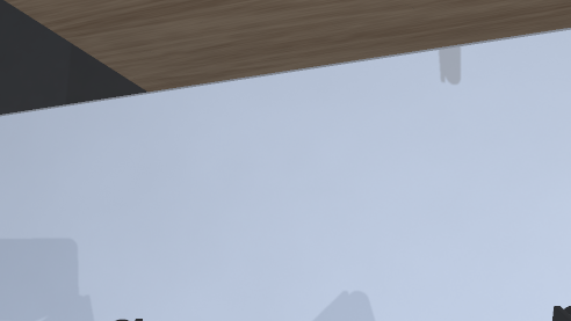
Q: In this image, which is closer: point (96, 90) or point (100, 41)? Tell me briefly.
A: point (100, 41)
Q: Which one is farther, camera-wise: point (541, 315) or point (143, 267)? Tell me briefly.
A: Point (143, 267).
Q: How far is point (397, 151) from where the picture was taken? Report lengths in meters. Tell me briefly.
A: I'd say 0.18 m.
Q: In this picture, how far from the camera is point (501, 198)? Report lengths in meters. Tell me briefly.
A: Roughly 0.16 m from the viewpoint.
Q: How far away from the viewer does point (477, 195) sit? Report lengths in meters. Tell me briefly.
A: About 0.16 m from the camera.
